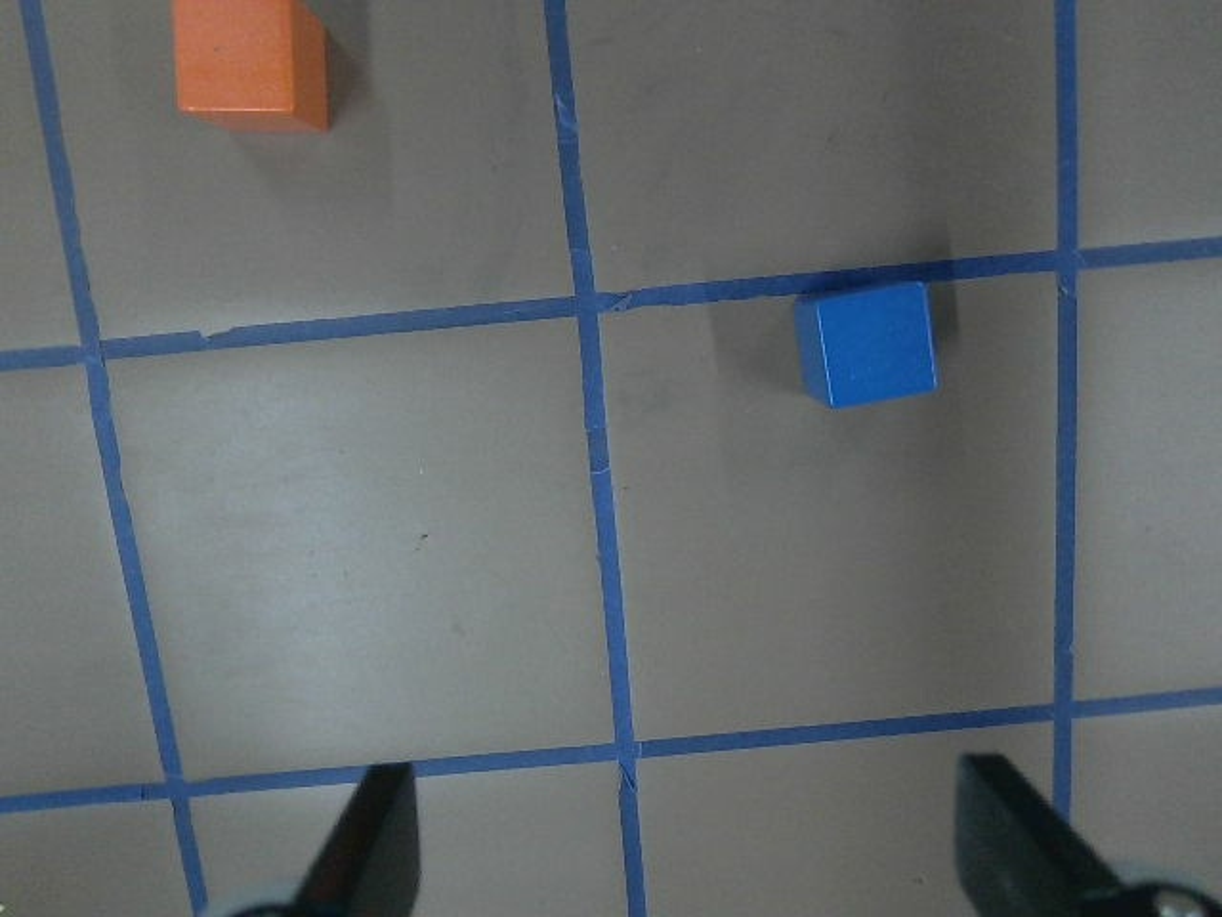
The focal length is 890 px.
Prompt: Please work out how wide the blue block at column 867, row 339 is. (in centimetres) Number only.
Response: 5.8

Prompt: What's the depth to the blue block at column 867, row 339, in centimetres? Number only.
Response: 39.2

